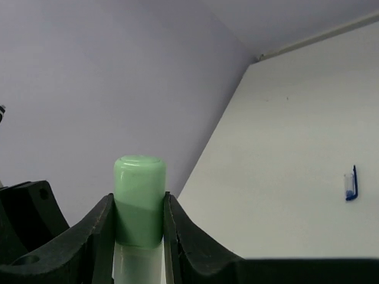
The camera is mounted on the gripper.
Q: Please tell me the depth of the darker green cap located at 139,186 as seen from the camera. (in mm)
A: 132 mm.
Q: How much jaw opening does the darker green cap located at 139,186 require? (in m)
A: 0.02 m wide.
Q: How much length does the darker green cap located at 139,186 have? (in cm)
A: 4 cm.
